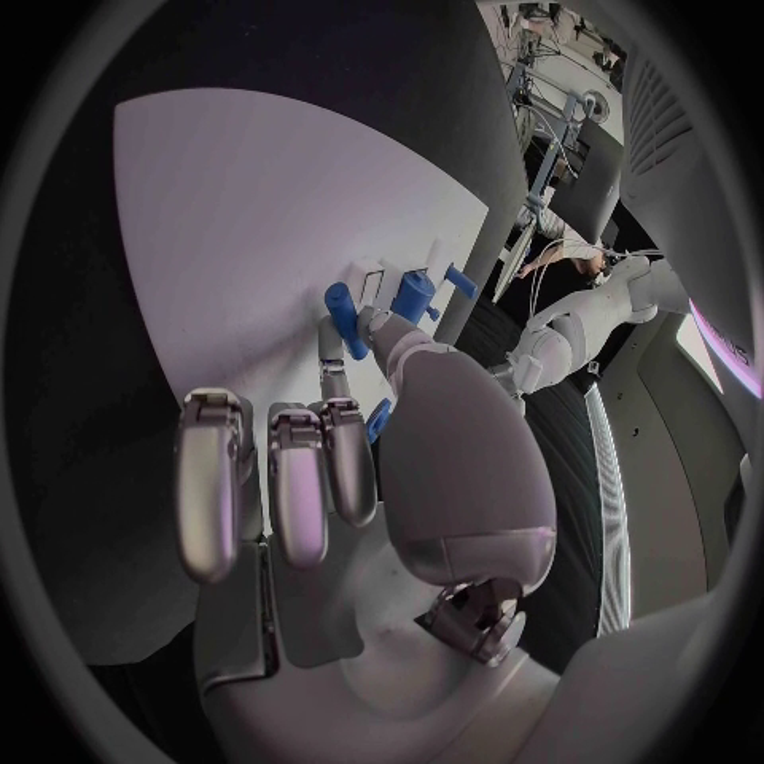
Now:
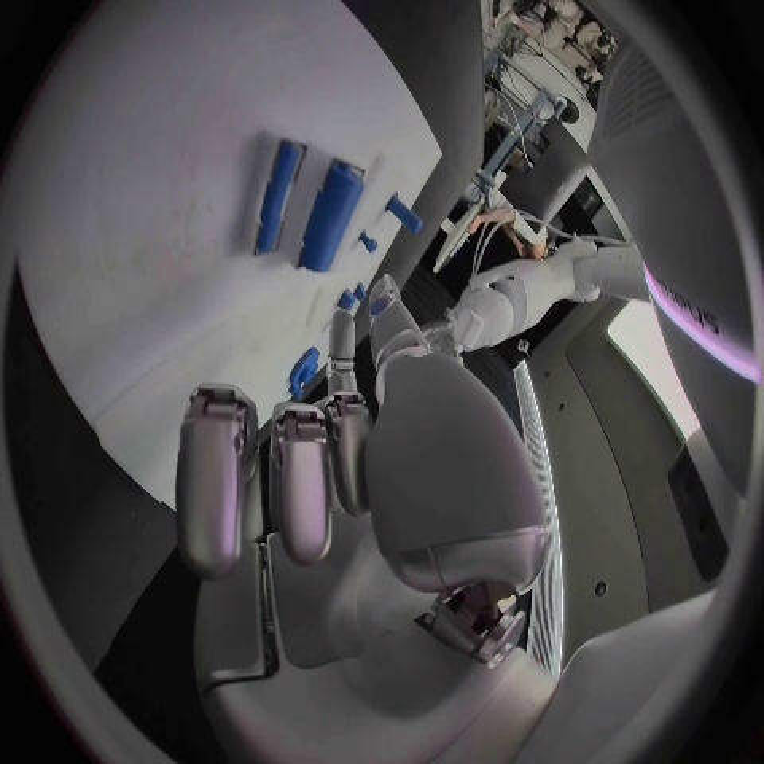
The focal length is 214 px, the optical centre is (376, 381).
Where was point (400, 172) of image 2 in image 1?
[453, 244]
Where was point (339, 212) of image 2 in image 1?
[411, 313]
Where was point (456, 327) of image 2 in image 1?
[516, 371]
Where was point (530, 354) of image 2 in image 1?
[601, 375]
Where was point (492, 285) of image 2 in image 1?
[550, 324]
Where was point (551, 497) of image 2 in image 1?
[625, 533]
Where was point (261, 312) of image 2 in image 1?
[349, 383]
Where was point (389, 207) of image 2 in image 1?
[446, 277]
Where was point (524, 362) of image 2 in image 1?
[595, 385]
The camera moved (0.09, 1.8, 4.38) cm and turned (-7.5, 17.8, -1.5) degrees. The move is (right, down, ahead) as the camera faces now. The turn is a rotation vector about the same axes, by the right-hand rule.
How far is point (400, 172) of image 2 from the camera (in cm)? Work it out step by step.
In image 1: (453, 244)
Lens distortion: too large to triangulate
Estimated depth: about 19.3 cm
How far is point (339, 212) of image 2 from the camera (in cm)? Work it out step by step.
In image 1: (411, 313)
Lens distortion: too large to triangulate
Estimated depth: about 11.3 cm
